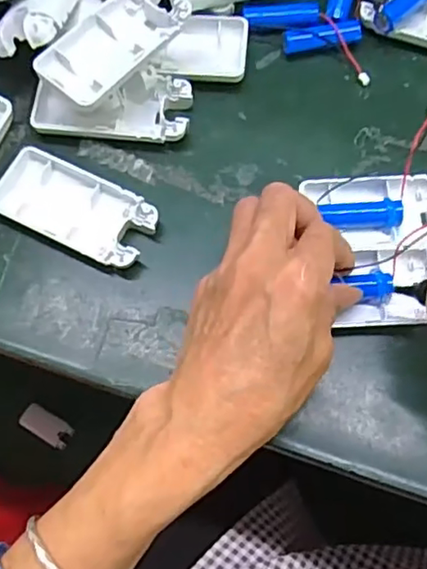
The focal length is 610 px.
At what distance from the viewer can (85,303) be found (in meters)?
0.350

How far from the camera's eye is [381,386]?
1.082 feet

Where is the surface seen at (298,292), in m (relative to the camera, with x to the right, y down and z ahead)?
(0.037, 0.003, 0.262)

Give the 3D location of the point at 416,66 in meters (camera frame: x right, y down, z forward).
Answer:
(0.132, -0.141, 0.398)

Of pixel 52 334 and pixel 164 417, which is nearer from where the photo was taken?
pixel 164 417

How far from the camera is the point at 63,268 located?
1.183ft

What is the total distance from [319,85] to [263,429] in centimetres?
23.4

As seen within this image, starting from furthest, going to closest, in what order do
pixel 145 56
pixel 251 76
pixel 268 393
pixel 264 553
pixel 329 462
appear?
pixel 264 553 > pixel 251 76 > pixel 145 56 > pixel 329 462 > pixel 268 393

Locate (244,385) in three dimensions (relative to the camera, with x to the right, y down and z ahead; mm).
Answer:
(13, 43, 258)

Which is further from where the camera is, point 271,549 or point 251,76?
point 271,549

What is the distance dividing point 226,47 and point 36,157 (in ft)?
0.451

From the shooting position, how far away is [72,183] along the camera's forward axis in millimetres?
373

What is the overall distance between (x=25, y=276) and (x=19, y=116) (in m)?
0.107

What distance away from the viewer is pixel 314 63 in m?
0.398

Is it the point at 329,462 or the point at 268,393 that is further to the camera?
the point at 329,462

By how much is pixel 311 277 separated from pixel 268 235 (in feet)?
0.107

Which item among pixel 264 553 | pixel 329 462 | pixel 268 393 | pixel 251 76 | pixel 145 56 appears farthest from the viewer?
pixel 264 553

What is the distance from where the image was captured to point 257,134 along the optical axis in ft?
1.257

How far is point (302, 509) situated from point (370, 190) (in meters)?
0.388

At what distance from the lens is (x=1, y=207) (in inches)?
14.10

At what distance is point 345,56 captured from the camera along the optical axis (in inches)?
15.51

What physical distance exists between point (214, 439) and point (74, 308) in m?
0.132

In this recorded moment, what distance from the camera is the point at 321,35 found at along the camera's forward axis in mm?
391
